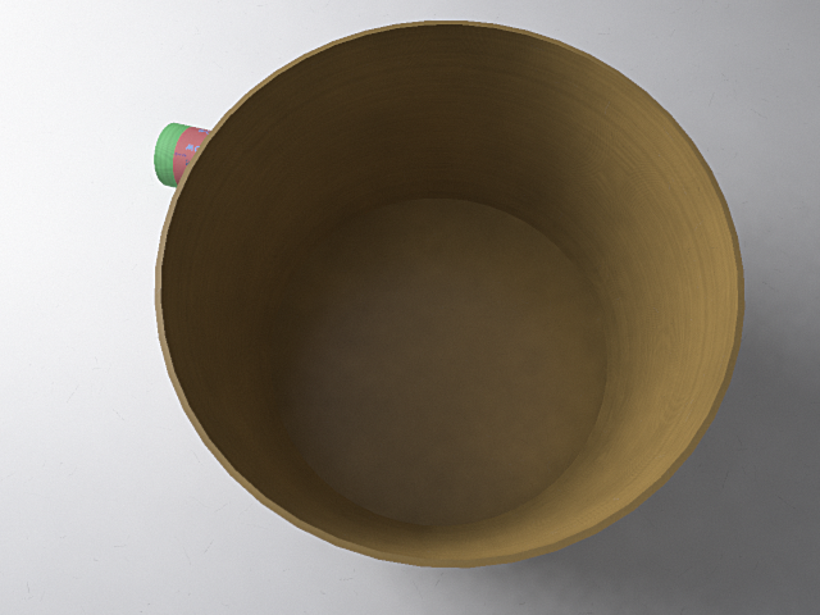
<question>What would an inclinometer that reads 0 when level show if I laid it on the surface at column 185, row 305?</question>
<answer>About 89°</answer>
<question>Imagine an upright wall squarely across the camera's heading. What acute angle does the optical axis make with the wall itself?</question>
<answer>About 19°</answer>
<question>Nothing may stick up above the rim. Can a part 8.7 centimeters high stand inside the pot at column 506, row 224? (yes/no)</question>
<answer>Yes</answer>
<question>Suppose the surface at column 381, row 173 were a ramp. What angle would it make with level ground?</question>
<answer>About 87°</answer>
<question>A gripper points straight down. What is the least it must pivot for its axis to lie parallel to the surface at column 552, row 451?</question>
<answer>About 90°</answer>
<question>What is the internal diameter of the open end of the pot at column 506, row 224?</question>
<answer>About 25.2 centimeters</answer>
